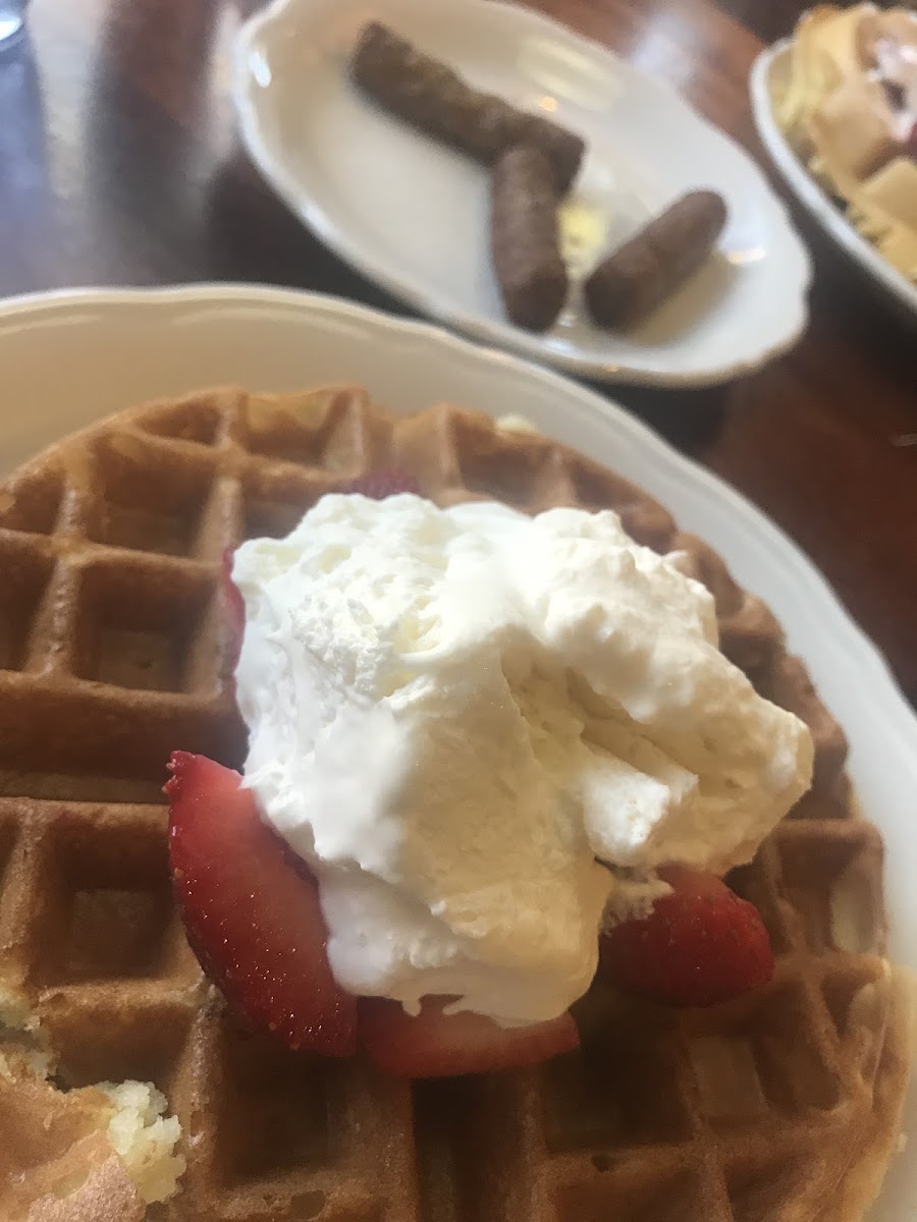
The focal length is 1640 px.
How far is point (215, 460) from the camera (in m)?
0.295
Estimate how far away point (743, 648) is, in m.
0.319
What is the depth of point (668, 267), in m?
0.427
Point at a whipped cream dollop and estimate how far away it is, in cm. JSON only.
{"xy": [491, 739], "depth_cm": 22.9}
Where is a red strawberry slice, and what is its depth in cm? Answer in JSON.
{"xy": [253, 910], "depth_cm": 22.7}
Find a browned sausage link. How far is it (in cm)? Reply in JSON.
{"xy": [453, 104], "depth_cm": 44.7}
